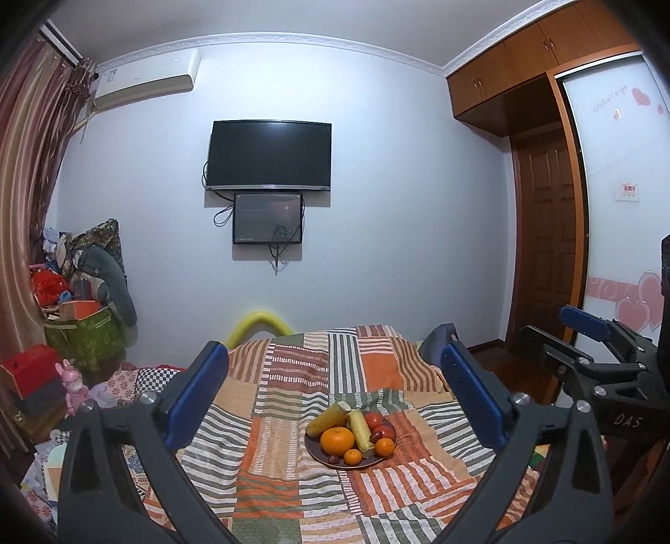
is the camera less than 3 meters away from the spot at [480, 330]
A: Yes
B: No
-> A: Yes
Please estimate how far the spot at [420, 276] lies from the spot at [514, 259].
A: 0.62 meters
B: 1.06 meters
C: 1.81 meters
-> B: 1.06 meters
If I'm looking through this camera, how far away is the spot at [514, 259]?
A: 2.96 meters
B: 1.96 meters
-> B: 1.96 meters
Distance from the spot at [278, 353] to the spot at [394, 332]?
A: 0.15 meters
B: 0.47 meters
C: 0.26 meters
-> B: 0.47 meters
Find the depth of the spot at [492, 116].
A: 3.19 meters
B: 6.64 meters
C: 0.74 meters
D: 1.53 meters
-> D: 1.53 meters
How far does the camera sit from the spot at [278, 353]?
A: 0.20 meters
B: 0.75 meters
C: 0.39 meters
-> B: 0.75 meters
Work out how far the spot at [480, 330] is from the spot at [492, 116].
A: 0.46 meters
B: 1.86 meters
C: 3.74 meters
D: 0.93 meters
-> B: 1.86 meters
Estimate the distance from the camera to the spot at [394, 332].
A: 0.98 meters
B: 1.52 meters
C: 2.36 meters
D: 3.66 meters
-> A: 0.98 meters
